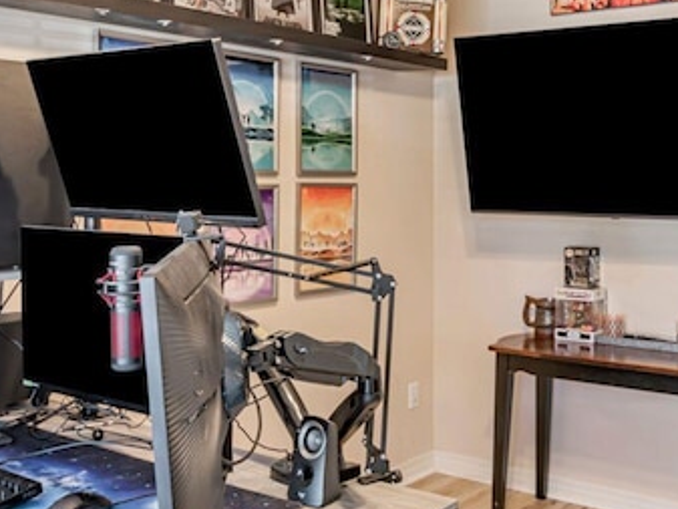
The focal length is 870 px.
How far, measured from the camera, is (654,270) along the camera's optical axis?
11.4 feet

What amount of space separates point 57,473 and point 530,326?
7.20 ft

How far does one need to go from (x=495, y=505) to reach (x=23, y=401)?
76.5 inches

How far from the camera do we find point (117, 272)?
4.88ft

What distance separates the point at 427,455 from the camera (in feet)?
13.8

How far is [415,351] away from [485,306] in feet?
1.28

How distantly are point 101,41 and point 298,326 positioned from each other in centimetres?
134

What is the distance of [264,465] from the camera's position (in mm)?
2042

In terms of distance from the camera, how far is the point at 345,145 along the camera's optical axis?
3.69 m

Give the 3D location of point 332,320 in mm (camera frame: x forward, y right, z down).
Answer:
(3727, -18, 275)

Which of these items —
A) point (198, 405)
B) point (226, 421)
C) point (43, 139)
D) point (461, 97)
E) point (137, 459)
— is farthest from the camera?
point (461, 97)

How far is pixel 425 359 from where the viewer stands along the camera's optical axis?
164 inches

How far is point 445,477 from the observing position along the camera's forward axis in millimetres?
4165

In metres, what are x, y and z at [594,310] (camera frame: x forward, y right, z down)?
(3.51, 1.05, 0.23)

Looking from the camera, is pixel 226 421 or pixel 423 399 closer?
pixel 226 421

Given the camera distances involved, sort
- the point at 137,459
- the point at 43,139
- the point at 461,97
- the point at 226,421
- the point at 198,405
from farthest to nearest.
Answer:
the point at 461,97 → the point at 43,139 → the point at 137,459 → the point at 226,421 → the point at 198,405

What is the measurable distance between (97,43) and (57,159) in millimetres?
594

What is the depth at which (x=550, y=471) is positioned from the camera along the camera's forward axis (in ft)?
12.6

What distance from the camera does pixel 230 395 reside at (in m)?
1.69

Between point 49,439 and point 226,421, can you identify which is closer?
point 226,421

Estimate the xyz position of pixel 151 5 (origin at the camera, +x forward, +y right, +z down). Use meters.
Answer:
(2.68, -0.56, -0.75)

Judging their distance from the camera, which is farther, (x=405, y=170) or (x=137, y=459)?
(x=405, y=170)

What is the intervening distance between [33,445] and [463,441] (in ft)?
7.89
